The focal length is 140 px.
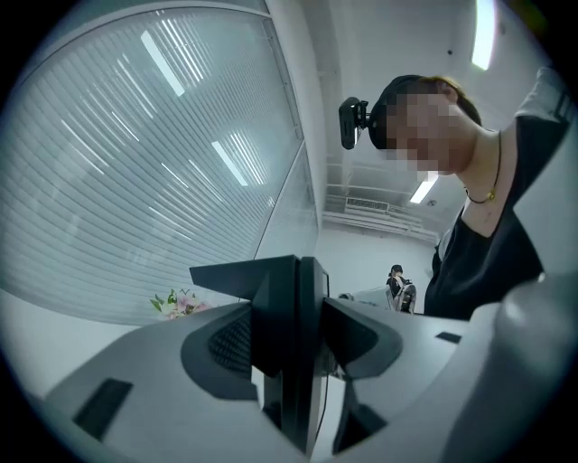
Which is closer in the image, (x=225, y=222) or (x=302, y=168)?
(x=225, y=222)

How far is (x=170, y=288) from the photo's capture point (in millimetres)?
357

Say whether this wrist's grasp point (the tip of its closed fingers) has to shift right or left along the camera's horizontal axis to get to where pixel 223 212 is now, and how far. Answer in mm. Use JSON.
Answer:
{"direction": "left", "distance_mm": 283}

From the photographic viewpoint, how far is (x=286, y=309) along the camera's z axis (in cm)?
8.5

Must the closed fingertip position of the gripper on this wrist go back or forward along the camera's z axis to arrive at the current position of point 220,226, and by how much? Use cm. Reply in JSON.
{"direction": "forward", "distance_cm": 43.2}

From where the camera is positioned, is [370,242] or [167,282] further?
[370,242]

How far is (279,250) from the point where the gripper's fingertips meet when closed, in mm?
1045

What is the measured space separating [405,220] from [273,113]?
3.309 m

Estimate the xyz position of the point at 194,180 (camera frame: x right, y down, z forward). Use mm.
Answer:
(-314, -176, 388)

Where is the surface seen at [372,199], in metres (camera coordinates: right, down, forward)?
(1.981, -0.796, 2.884)

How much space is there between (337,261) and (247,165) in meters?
2.775

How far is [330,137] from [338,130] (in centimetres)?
18.7

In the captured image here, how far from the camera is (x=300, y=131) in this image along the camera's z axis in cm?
108.6

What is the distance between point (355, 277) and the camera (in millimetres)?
2712

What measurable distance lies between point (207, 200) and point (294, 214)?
95.5 cm

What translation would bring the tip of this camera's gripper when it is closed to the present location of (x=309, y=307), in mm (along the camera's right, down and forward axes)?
(6, -3, -25)

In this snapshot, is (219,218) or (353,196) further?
(353,196)

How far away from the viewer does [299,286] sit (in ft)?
0.293

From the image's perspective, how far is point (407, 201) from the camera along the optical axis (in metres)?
2.464

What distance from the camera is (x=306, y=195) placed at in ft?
5.297

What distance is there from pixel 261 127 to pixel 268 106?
180mm

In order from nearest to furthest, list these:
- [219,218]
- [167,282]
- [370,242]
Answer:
[167,282] → [219,218] → [370,242]

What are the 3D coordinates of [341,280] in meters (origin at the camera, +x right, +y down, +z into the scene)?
(1.129, 1.015, 2.706)

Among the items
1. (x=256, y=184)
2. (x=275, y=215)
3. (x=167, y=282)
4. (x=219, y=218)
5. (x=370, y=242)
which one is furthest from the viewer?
(x=370, y=242)

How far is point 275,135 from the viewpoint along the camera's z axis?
780 millimetres

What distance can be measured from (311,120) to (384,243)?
121.00 inches

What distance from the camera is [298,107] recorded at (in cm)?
89.4
